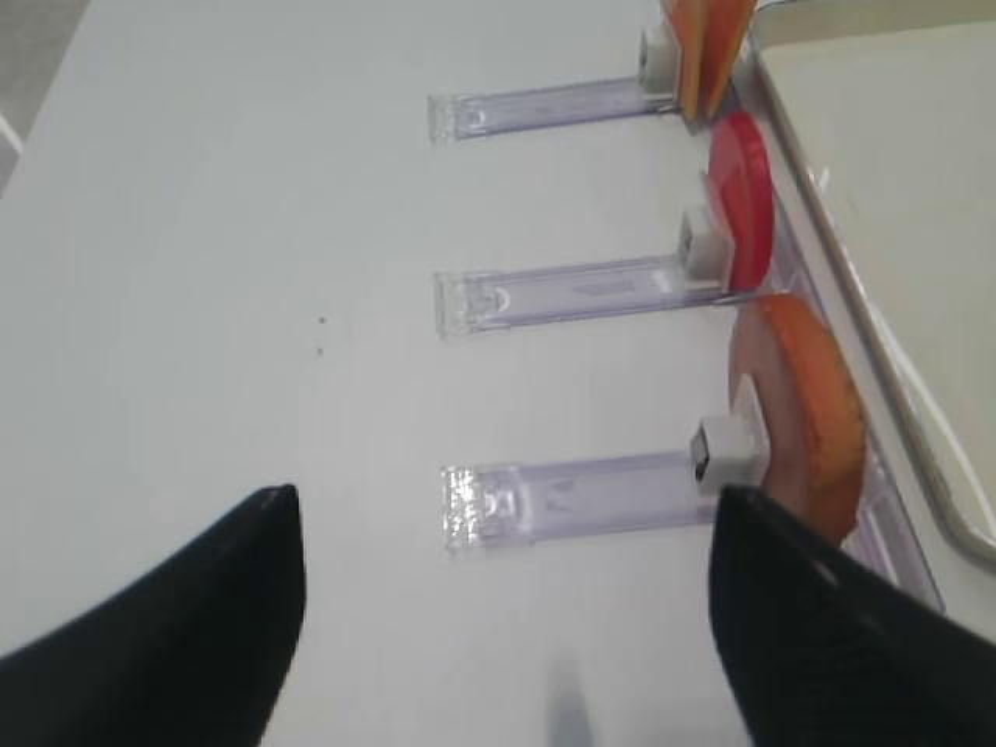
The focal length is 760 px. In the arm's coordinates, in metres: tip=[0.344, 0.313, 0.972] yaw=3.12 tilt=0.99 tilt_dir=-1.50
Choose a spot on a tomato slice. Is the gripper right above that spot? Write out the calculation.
Tomato slice: at (743, 199)
Where the gripper would land: (577, 723)
Gap right in the image ≈ 0.089 m
Gap up in the image ≈ 0.195 m
Image right, in the arm's axes = (cos(yaw), sin(yaw)) = (cos(3.12), sin(3.12)) = (-1.000, 0.022)
Image up, in the arm's axes = (-sin(yaw), cos(yaw)) = (-0.022, -1.000)
Move = gap right × image right + gap up × image up = 0.089 × (-1.000, 0.022) + 0.195 × (-0.022, -1.000) = (-0.093, -0.193) m
Goal = tip + move = (0.344, 0.313) + (-0.093, -0.193) = (0.251, 0.120) m
Distance to move = √((-0.093)² + (-0.193)²) = 0.214 m
Lined up (within 0.02 m)? 0.214 ≥ 0.02, so no
